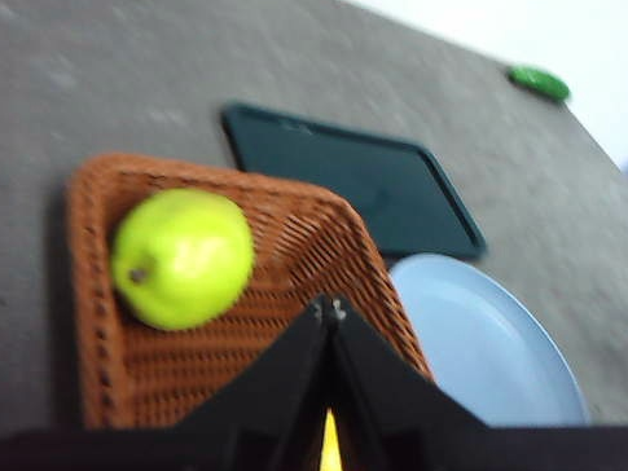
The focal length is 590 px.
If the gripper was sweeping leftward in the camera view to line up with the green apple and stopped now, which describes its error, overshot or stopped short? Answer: stopped short
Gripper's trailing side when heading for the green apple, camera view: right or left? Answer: right
